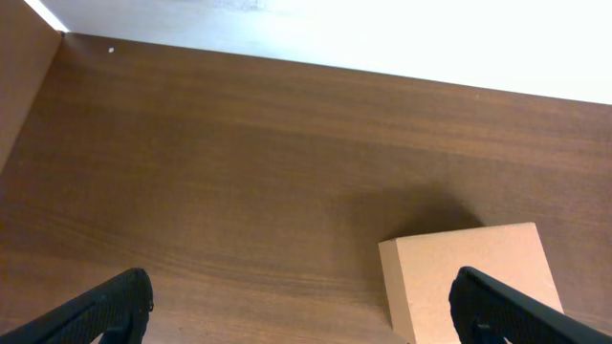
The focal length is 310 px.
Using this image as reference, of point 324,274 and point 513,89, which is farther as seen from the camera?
point 513,89

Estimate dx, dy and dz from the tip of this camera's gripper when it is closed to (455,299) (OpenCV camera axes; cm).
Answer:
(4.6, 0.5, -0.1)

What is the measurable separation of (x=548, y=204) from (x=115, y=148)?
0.774 m

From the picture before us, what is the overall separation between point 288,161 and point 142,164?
0.255m

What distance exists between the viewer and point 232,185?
53.5cm

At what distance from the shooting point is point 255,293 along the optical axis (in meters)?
0.485

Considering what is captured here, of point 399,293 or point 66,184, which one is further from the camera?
point 66,184

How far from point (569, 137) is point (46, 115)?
3.204ft

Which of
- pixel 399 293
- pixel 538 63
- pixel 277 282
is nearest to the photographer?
pixel 399 293

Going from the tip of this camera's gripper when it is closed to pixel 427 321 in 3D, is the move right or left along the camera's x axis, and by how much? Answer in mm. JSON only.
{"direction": "right", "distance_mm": 152}

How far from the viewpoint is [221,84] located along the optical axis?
0.594 meters

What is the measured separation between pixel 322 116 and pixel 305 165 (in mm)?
103

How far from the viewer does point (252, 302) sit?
481 millimetres

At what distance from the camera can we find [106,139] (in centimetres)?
55.6

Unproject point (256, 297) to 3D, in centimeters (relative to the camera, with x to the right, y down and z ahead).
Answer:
(-7.9, 19.5, 48.4)

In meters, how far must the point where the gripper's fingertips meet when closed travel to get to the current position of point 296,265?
0.420

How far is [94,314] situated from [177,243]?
47.2 centimetres

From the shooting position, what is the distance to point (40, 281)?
0.484 metres

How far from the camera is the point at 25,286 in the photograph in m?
0.481

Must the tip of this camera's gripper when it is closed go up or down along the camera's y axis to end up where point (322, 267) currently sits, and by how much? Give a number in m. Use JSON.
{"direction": "down", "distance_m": 0.118}

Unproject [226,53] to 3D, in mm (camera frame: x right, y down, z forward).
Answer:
(-161, -236, 614)

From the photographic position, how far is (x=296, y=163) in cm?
55.0

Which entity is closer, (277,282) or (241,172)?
(277,282)

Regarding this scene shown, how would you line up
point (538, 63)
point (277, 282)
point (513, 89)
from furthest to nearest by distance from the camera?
1. point (513, 89)
2. point (538, 63)
3. point (277, 282)

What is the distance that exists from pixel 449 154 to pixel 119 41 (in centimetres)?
67.9

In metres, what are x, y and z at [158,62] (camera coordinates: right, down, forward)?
(-0.292, -0.217, 0.605)

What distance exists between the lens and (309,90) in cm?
59.4
